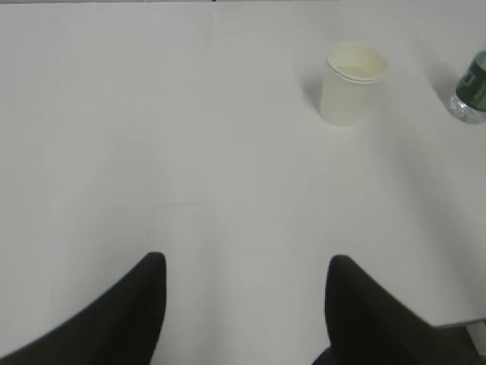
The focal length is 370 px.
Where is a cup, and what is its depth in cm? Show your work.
Position in the image: (357, 68)
Endpoints: (347, 124), (360, 45)
Size in the image = √((360 - 347)² + (124 - 45)²) = 80 px
True size ≈ 9.8 cm
Distance = focal length · true size / size in the image = 370 · 9.8 / 80 = 45.3 cm
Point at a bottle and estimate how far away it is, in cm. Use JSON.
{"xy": [468, 100], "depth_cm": 50.2}
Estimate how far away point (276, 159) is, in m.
0.448
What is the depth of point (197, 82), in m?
0.522
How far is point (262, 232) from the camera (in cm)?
38.4
